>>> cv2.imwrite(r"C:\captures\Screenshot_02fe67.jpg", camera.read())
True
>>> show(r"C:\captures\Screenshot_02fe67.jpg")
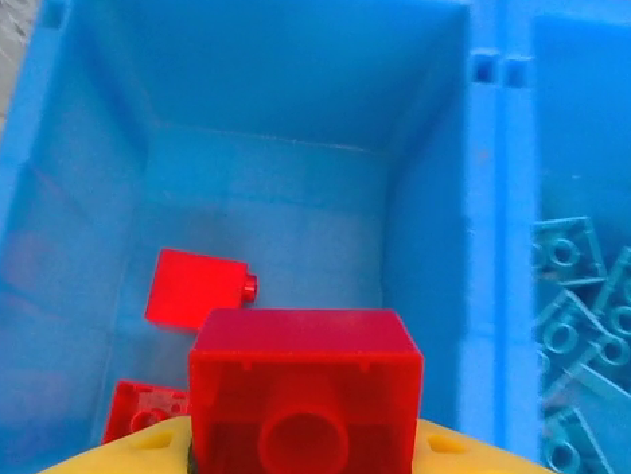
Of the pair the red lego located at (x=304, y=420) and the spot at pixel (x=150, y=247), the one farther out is the spot at pixel (x=150, y=247).
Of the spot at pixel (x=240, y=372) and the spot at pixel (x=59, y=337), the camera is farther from the spot at pixel (x=59, y=337).
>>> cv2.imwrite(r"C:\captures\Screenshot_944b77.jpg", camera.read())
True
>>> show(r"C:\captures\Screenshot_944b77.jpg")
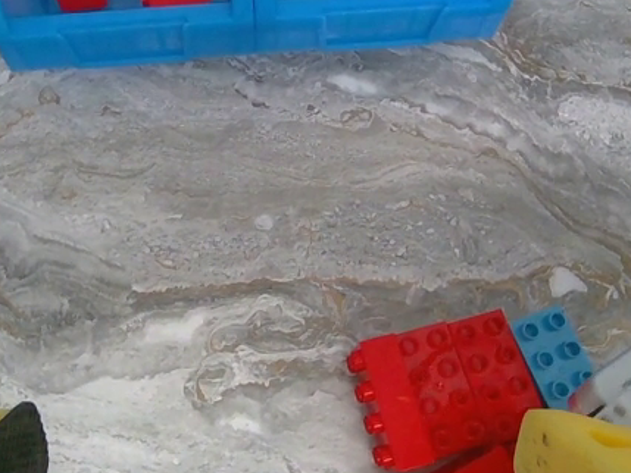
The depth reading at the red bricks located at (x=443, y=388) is 11.9 inches.
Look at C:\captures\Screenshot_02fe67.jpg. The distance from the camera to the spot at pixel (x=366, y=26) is 7.6 inches.
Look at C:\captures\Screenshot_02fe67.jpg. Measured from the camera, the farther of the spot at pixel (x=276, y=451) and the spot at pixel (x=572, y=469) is the spot at pixel (x=572, y=469).
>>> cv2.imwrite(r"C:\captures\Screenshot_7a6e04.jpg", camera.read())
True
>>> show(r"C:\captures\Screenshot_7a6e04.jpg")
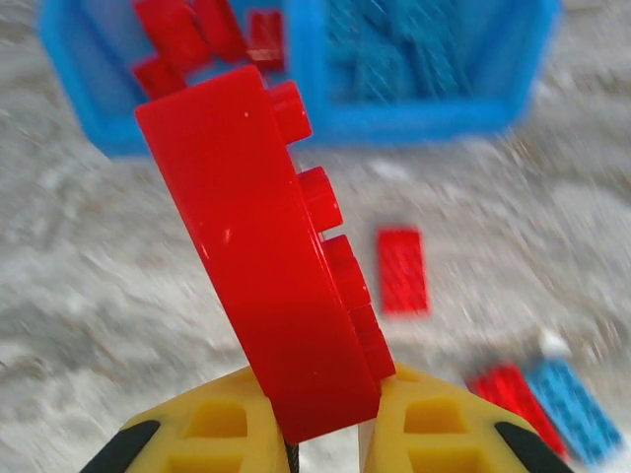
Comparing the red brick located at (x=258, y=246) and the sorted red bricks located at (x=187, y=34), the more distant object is the sorted red bricks.
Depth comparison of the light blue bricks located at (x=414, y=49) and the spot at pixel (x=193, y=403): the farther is the light blue bricks located at (x=414, y=49).
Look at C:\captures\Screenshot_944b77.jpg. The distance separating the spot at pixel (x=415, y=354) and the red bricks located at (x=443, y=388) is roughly 0.8 inches.
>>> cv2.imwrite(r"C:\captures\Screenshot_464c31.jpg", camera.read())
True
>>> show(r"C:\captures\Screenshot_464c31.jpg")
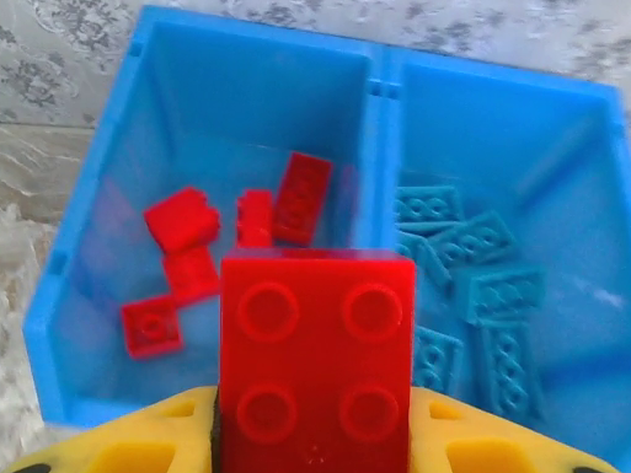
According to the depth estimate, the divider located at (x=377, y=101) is 11.1 inches from the camera.
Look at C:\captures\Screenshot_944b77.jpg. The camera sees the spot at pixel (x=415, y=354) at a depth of 12.0 inches.
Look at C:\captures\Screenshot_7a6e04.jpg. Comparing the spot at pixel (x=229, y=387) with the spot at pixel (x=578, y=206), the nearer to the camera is the spot at pixel (x=229, y=387).
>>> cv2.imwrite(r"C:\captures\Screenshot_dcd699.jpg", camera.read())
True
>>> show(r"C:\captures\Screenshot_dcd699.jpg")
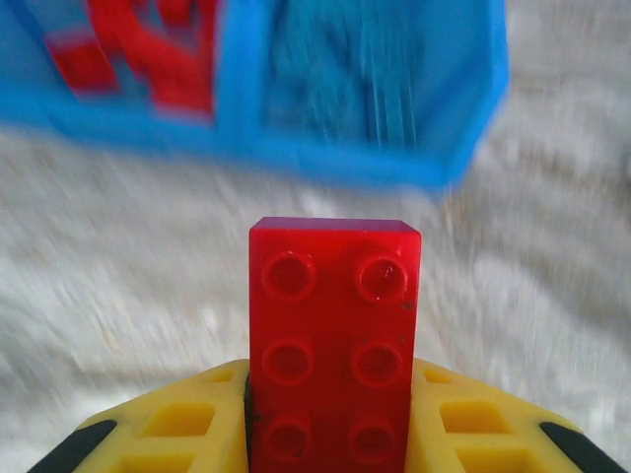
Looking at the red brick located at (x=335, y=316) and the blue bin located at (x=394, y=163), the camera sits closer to the red brick.
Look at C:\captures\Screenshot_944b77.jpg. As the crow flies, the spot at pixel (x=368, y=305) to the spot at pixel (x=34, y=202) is 8.3 inches.
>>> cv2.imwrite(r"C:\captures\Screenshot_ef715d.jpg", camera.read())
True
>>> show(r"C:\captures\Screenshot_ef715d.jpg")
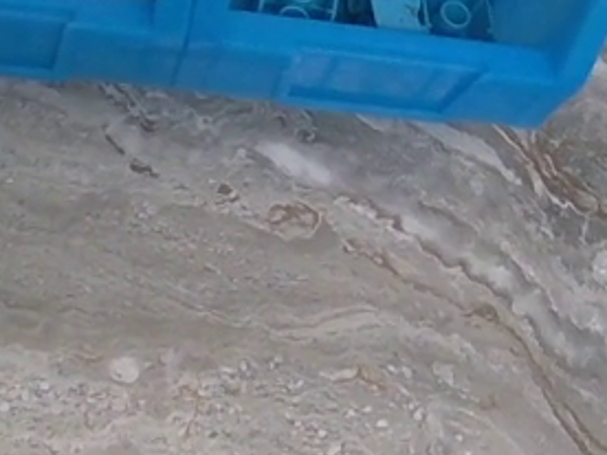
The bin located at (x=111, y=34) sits 11.8 inches from the camera.
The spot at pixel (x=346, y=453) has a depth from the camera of 12.6 inches.
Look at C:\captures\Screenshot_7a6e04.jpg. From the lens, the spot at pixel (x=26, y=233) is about 11.8 inches away.
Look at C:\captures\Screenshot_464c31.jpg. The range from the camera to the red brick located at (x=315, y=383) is 2.9 inches.
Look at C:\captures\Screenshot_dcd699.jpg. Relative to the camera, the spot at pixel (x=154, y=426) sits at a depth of 2.4 inches.
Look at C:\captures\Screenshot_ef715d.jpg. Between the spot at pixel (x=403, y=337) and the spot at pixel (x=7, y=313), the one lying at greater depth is the spot at pixel (x=403, y=337).
